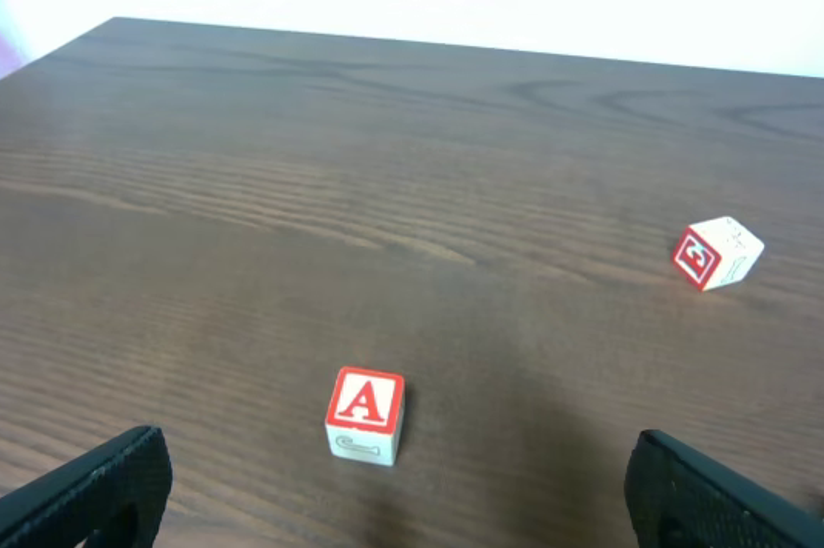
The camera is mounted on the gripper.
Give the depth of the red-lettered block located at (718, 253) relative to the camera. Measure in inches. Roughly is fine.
About 11 in.
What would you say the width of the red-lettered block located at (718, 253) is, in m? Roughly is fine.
About 0.04 m.
